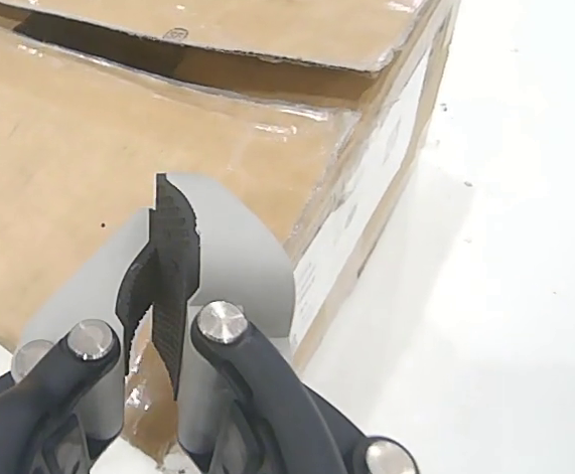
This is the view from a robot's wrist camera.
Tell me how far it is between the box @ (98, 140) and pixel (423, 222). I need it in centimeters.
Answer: 22.7
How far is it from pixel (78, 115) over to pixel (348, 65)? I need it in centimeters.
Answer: 9.7
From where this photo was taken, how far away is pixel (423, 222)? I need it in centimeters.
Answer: 33.0
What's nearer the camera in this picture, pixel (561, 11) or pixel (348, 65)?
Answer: pixel (348, 65)
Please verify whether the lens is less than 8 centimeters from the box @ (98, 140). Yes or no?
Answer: no
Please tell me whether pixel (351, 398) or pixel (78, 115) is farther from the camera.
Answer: pixel (351, 398)
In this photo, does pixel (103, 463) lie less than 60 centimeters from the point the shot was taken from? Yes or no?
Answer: yes
